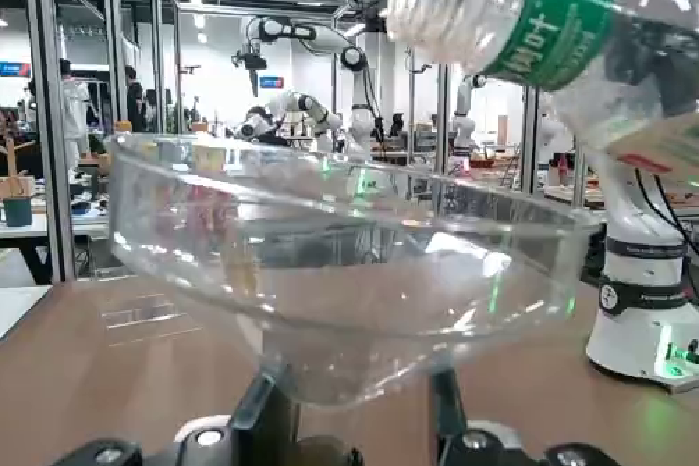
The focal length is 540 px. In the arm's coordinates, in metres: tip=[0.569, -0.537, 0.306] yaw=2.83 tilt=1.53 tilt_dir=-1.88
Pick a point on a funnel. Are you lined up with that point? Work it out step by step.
Funnel: pixel (361, 274)
Going straight down, the gripper lands at: (361, 450)
Gap right in the image ≈ 0.003 m
Gap up in the image ≈ -0.042 m, after correcting for the viewing angle (in raw pixels, the point is above the landing spot)
Image right, in the arm's axes = (cos(yaw), sin(yaw)) = (cos(2.83), sin(2.83)) = (-0.952, 0.307)
Image up, in the arm's axes = (-sin(yaw), cos(yaw)) = (-0.307, -0.952)
Move = gap right × image right + gap up × image up = 0.003 × (-0.952, 0.307) + (-0.042) × (-0.307, -0.952) = (0.010, 0.041) m
New position = tip + move = (0.569, -0.537) + (0.010, 0.041) = (0.579, -0.496) m
Length of the move = √(0.010² + 0.041²) = 0.042 m
Lined up (within 0.02 m)? 0.042 ≥ 0.02, so no
